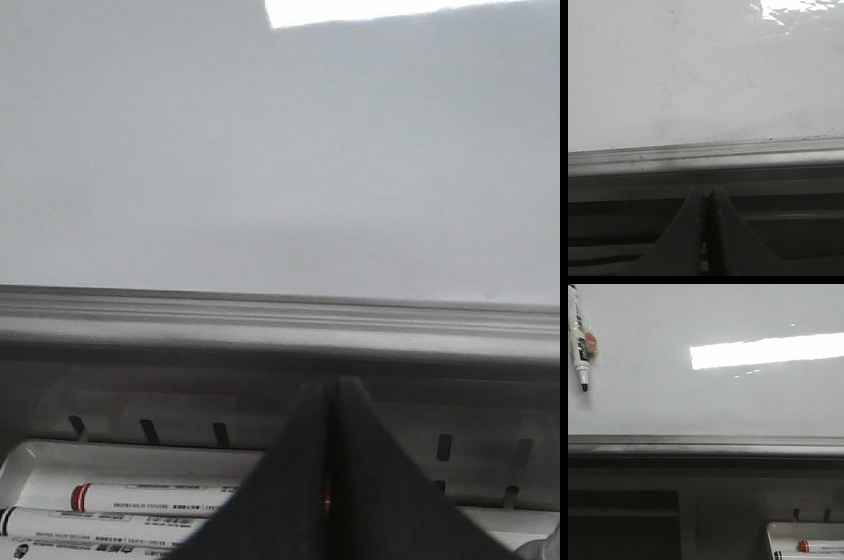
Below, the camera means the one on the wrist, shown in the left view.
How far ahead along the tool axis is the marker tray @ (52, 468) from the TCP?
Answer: 0.166 m
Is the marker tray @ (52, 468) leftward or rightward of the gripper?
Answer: left
